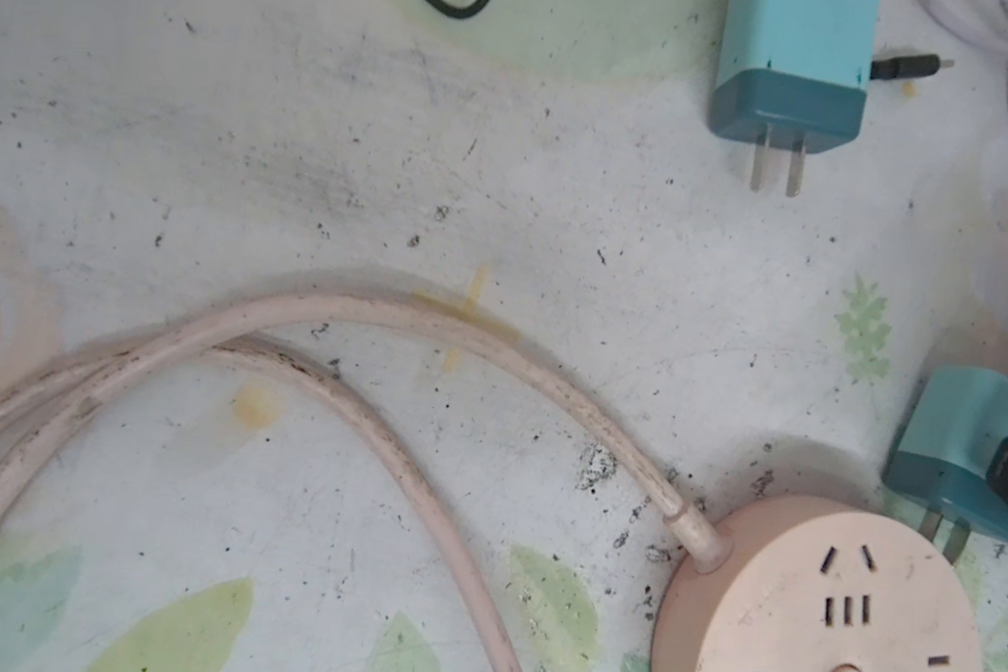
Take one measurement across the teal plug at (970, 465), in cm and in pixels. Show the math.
Real size ≈ 4.6 cm
Edge pixels: (949, 517), (1007, 378)
Apparent size = √((1007 − 949)² + (517 − 378)²) = 151 px
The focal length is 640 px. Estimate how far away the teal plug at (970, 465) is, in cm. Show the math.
Distance from the camera = focal length × real size ÷ apparent size = 640 × 4.6 ÷ 151 = 19.5 cm
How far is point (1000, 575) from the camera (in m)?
0.241
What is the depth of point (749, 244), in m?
0.216
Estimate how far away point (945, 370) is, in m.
0.221
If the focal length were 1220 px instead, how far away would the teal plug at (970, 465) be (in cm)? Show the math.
Distance from the camera = focal length × real size ÷ apparent size = 1220 × 4.6 ÷ 151 = 37.2 cm
